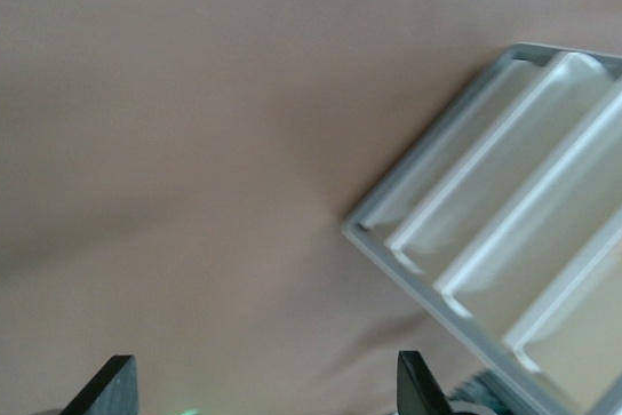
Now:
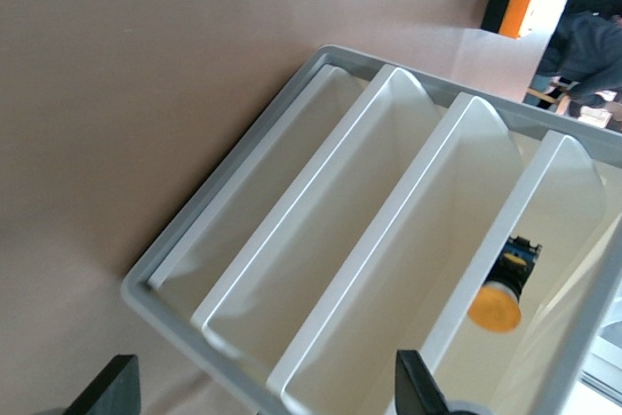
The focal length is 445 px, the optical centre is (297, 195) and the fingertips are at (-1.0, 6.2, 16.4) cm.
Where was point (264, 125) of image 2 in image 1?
[453, 111]
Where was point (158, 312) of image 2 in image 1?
[367, 243]
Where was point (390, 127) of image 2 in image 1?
[571, 104]
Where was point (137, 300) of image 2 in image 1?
[354, 235]
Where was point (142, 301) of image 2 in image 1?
[357, 236]
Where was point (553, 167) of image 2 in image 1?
out of view
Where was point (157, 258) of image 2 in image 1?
[367, 206]
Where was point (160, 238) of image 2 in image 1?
[372, 192]
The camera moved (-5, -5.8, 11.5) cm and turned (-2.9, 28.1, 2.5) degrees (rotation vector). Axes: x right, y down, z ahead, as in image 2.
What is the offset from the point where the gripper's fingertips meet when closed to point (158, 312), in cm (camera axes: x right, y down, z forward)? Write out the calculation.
Same point in image 1: (367, 243)
Lens distortion: small
With the camera's turn undone = (367, 243) rotated by (2.9, -28.1, -2.5) degrees = (144, 223)
Shift in y = 223 - 312 = -89 px
Pixels from centre = 223 - 195 = 28 px
Depth = (focal length · move down - pixels from centre · move ahead) / shift = (445 · (-5.8) - 28 · 11.5) / (-89) = (-2581 - 322) / (-89) = -2903 / (-89) = 32.6 cm
Right of the camera = (x - centre x) · depth / focal length = (158 - 297) · 32.6 / 445 = -10.2 cm
Down from the camera = (y - centre y) · depth / focal length = (312 - 195) · 32.6 / 445 = 8.6 cm
From the fingertips = (right, down, depth) - fingertips = (-10.2, 8.6, 32.6) - (-1.0, 6.2, 16.4) = (-9.2, 2.4, 16.2) cm
Between the fingers? no
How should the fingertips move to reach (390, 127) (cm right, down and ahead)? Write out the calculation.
Same point in image 1: (571, 104)
Lens distortion: small
With the camera's turn undone = (571, 104) rotated by (2.9, -28.1, -2.5) degrees = (322, 89)
Shift in x = 322 - 390 = -68 px
Pixels from centre = 322 - 297 = 25 px
Depth = (focal length · move right - pixels from centre · move ahead) / shift = (445 · (-5) - 25 · 11.5) / (-68) = (-2225 - 287.5) / (-68) = -2512.5 / (-68) = 36.9 cm
Right of the camera = (x - centre x) · depth / focal length = (390 - 297) · 36.9 / 445 = 7.7 cm
Down from the camera = (y - centre y) · depth / focal length = (127 - 195) · 36.9 / 445 = -5.6 cm
From the fingertips = (right, down, depth) - fingertips = (7.7, -5.6, 36.9) - (-1.0, 6.2, 16.4) = (8.7, -11.8, 20.5) cm
Between the fingers? no
